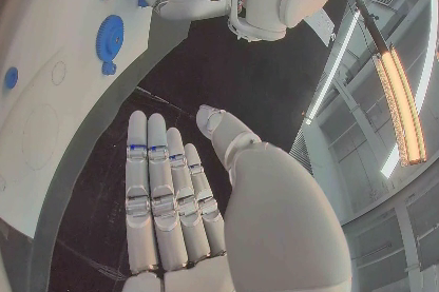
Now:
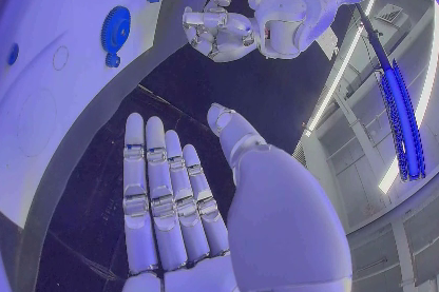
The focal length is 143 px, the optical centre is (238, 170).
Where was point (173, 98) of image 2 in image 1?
[171, 97]
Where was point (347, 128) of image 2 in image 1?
[348, 114]
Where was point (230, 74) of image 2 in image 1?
[227, 68]
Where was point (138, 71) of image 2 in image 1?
[135, 75]
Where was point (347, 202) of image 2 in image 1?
[350, 189]
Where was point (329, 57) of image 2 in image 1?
[326, 44]
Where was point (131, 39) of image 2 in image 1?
[125, 45]
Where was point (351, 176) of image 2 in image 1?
[354, 162]
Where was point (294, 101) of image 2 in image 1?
[293, 91]
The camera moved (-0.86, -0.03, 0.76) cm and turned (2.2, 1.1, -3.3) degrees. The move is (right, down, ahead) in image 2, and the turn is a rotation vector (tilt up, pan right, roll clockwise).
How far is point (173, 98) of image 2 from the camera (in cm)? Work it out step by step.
Match in image 1: (171, 97)
Lens distortion: too large to triangulate
Depth by eye ~ 85.0 cm
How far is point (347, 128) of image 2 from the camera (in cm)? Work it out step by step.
Match in image 1: (348, 114)
Lens distortion: too large to triangulate
Depth by eye ~ 227.2 cm
